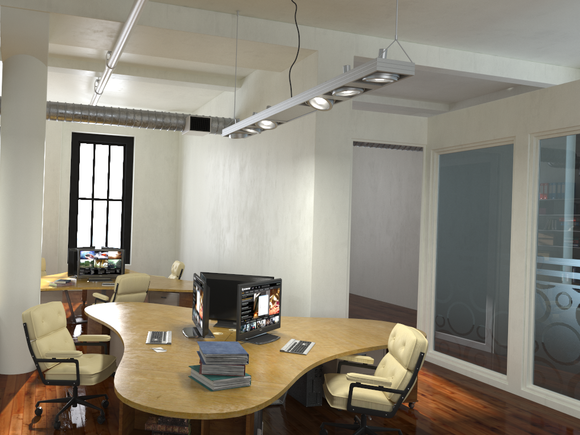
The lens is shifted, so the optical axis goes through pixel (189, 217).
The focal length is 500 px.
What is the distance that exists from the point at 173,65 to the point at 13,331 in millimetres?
4996

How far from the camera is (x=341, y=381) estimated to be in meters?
4.29

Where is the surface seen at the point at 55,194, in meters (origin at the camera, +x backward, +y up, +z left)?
(-12.13, 0.55, 3.23)

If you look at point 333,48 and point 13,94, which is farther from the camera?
point 333,48

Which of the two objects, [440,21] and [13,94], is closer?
[13,94]

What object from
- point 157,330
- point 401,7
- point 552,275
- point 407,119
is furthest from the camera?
point 407,119

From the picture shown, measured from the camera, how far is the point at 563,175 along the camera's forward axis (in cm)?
532

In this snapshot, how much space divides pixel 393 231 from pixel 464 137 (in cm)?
587

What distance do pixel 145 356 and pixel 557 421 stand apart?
4.15m

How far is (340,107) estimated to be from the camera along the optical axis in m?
6.71

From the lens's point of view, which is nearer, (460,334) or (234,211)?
(460,334)

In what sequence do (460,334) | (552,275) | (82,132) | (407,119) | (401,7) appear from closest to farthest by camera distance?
(552,275) < (401,7) < (460,334) < (407,119) < (82,132)

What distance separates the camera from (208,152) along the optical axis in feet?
35.6

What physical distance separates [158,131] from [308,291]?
24.9 ft

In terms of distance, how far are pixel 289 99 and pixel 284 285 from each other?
3530mm

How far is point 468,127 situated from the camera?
6426mm

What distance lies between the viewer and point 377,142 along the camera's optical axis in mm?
6896

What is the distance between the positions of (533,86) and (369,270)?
5695 millimetres

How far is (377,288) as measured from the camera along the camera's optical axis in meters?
12.5

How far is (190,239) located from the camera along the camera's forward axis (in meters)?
11.9

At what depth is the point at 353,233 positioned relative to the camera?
1357 cm

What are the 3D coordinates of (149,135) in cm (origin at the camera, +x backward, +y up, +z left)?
(-1301, 213, 105)

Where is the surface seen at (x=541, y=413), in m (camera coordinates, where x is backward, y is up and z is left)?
(-5.12, -2.00, -3.59)
